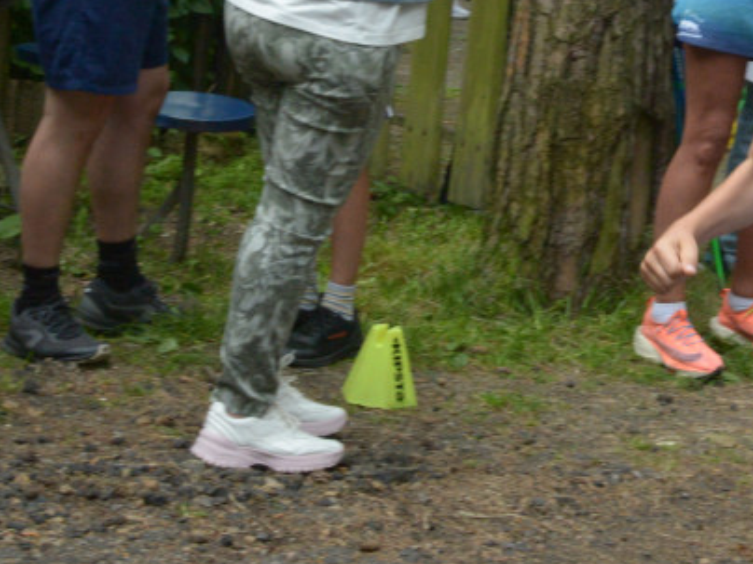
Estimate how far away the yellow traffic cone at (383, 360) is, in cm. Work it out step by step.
Endpoints: (379, 322), (379, 408)
Real span ≈ 23.0 cm
Apparent span = 408 − 322 = 86 px
Focal length ≈ 1790 px
Distance = focal length × real span ÷ apparent span = 1790 × 23.0 ÷ 86 = 478.7 cm
